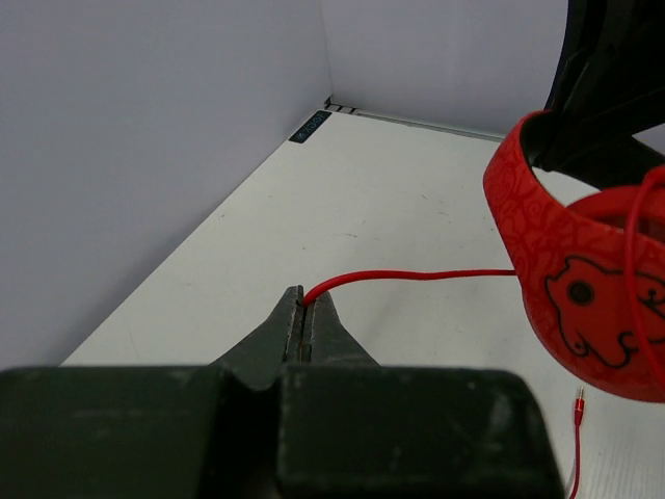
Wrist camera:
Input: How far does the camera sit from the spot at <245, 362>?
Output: Around 8.2 cm
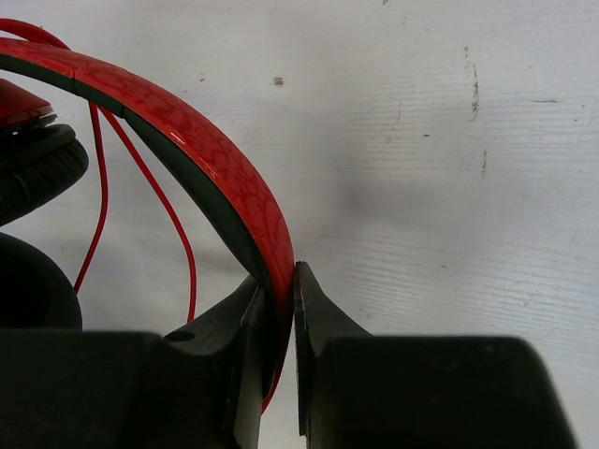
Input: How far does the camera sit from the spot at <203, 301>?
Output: Around 28.5 cm
